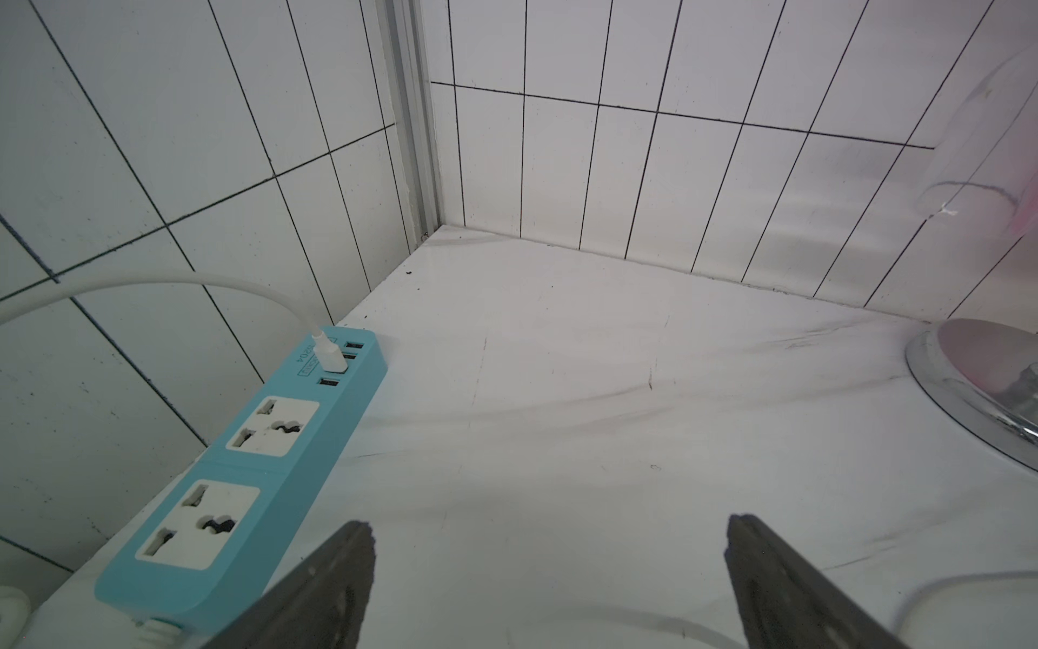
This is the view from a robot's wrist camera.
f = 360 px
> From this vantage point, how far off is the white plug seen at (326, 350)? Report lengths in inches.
Depth: 9.6 inches.
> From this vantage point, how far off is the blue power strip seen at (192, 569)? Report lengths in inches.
Depth: 6.2 inches.
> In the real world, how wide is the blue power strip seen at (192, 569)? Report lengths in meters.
Maybe 0.067 meters.
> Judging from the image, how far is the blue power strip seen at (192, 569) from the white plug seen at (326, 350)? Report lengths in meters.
approx 0.121 meters
